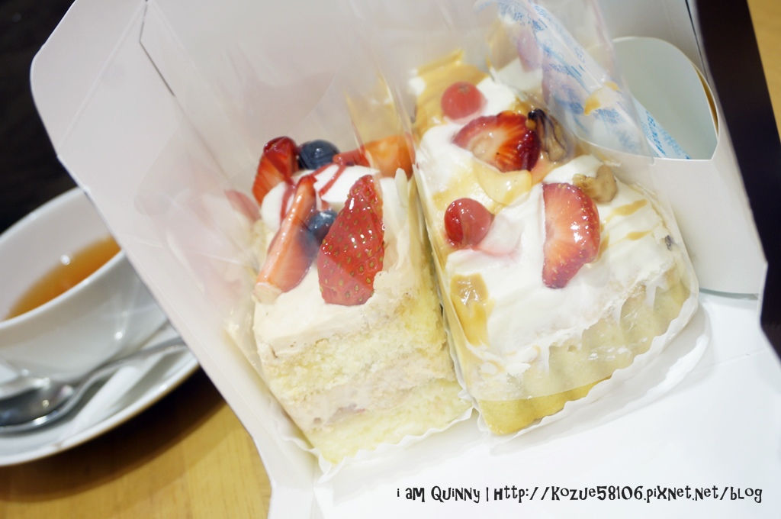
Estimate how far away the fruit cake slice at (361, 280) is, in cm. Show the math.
Edge pixels: (274, 138), (353, 457)
Real span ~ 9.7 cm
Span in pixels = sqrt((353 - 274)**2 + (457 - 138)**2) = 329 px
Focal length ~ 910 px
Distance from the camera = focal length * real span / span in pixels = 910 * 9.7 / 329 = 26.8 cm
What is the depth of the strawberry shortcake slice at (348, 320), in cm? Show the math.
Edge pixels: (284, 135), (359, 454)
Real span ~ 9.7 cm
Span in pixels = sqrt((359 - 284)**2 + (454 - 135)**2) = 328 px
Distance from the camera = focal length * real span / span in pixels = 910 * 9.7 / 328 = 26.9 cm
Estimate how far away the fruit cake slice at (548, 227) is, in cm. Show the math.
Edge pixels: (457, 52), (541, 423)
Real span ~ 11.7 cm
Span in pixels = sqrt((541 - 457)**2 + (423 - 52)**2) = 380 px
Distance from the camera = focal length * real span / span in pixels = 910 * 11.7 / 380 = 28.0 cm
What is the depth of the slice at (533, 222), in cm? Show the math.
Edge pixels: (451, 55), (603, 381)
Real span ~ 11.1 cm
Span in pixels = sqrt((603 - 451)**2 + (381 - 55)**2) = 360 px
Distance from the camera = focal length * real span / span in pixels = 910 * 11.1 / 360 = 28.1 cm
